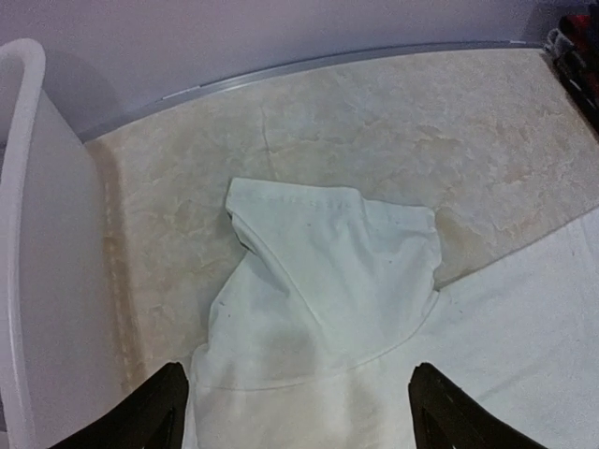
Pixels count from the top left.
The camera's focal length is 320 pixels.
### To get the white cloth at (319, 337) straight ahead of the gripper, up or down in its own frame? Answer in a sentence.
In the gripper's frame, pointing straight at the white cloth at (319, 337) requires the gripper to move down.

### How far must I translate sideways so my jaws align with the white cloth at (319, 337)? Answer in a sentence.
Taken left-right from the claw, the white cloth at (319, 337) is located 1.6 cm right.

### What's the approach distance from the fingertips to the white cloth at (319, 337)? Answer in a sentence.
In the pointing direction, the distance still to close between the jaws and the white cloth at (319, 337) is 11.1 cm.

